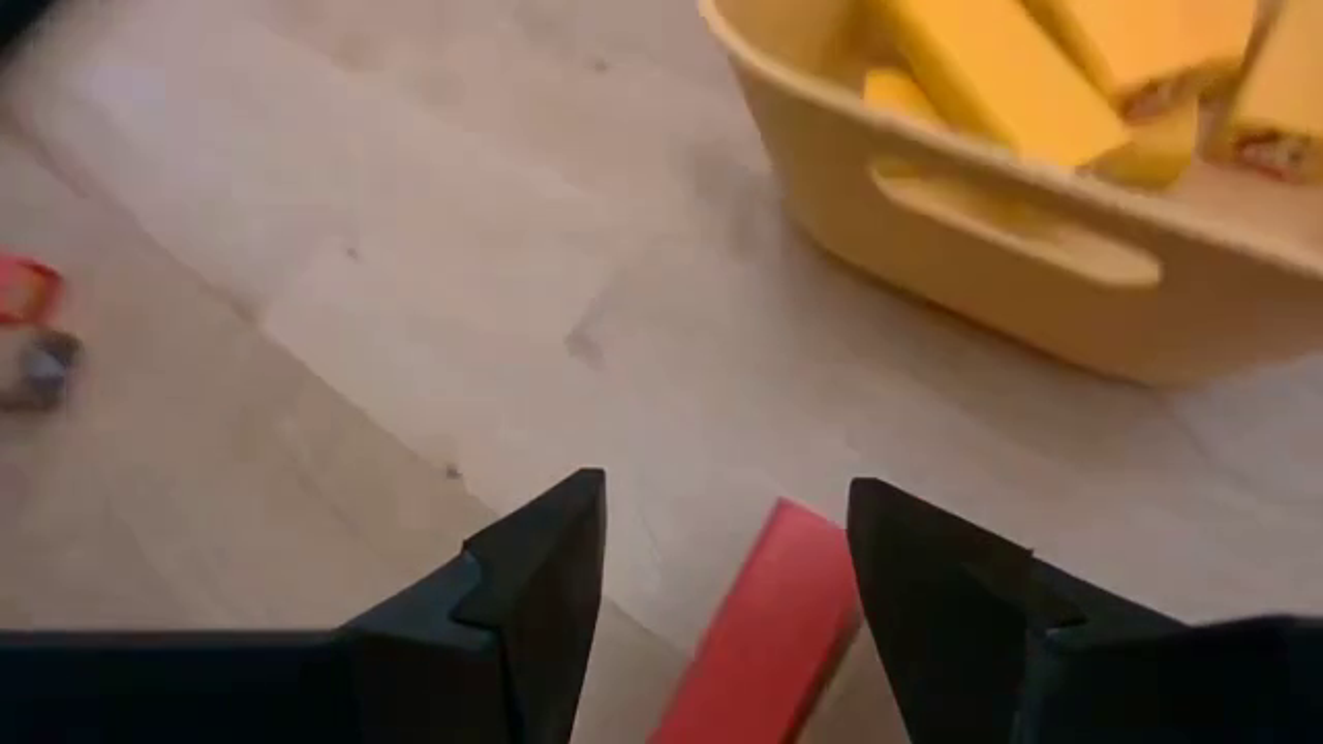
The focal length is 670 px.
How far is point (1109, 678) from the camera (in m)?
0.053
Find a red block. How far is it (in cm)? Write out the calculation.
Location: (770, 616)
Endpoints: (713, 617), (829, 680)
Size in the image = √((829 − 713)² + (680 − 617)²) = 132 px
Real size ≈ 2.8 cm
Distance = focal length × real size / size in the image = 670 × 2.8 / 132 = 14.2 cm
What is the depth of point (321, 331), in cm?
20.9
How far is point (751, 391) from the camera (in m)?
0.173
